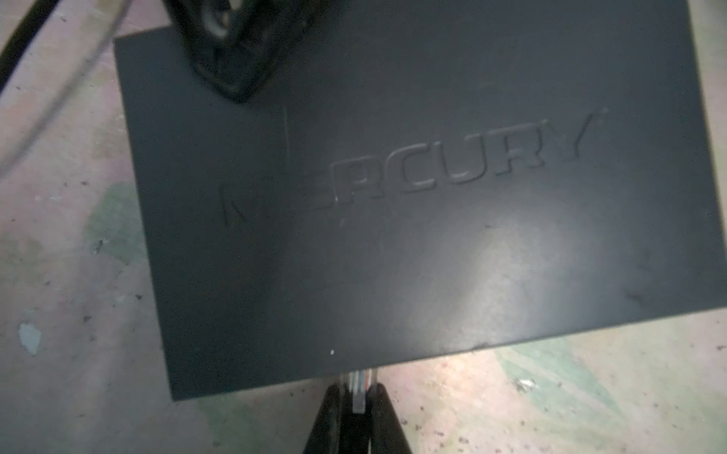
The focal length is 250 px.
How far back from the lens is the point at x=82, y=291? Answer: Close to 0.100 meters.
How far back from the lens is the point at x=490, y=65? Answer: Close to 0.075 meters.
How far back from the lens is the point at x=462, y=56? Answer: Close to 0.076 meters.
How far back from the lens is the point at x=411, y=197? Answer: Close to 0.078 meters.
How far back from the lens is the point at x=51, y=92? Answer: Close to 0.100 meters.
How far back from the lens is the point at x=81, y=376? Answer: Close to 0.101 meters.
